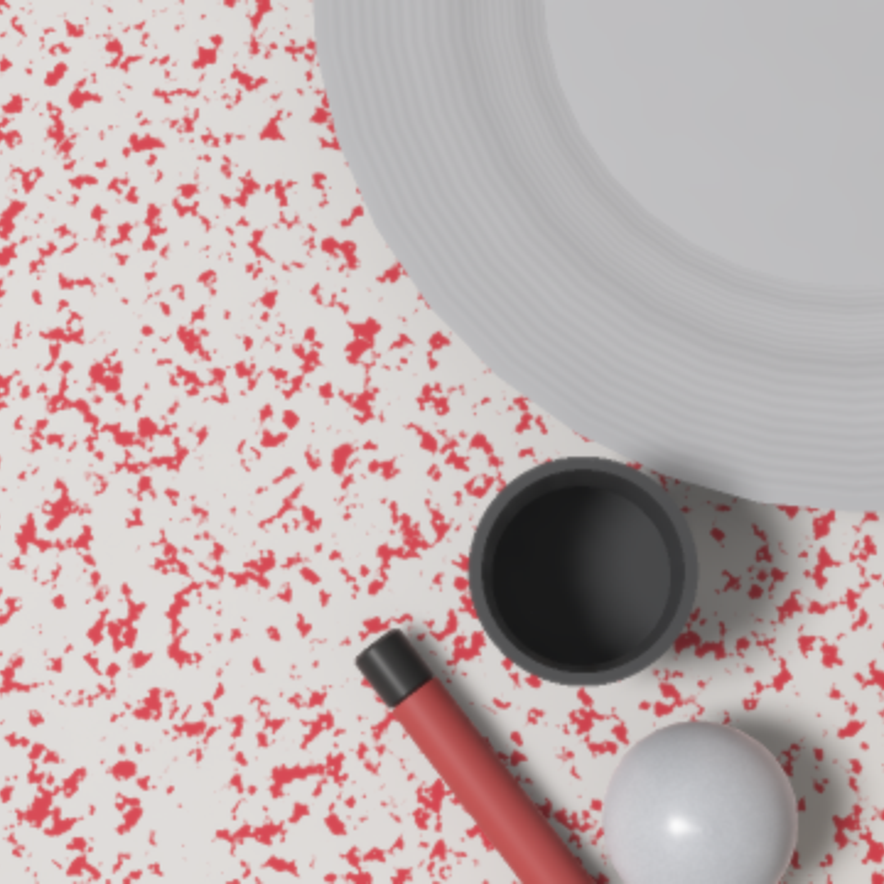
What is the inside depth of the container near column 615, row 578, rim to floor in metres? 0.041 m
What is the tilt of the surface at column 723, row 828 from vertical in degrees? 81 deg
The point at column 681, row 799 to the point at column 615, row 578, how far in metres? 0.057 m
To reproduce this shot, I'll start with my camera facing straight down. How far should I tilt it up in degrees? 7 deg
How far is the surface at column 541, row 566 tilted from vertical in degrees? 90 deg
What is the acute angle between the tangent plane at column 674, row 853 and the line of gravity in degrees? 67 deg
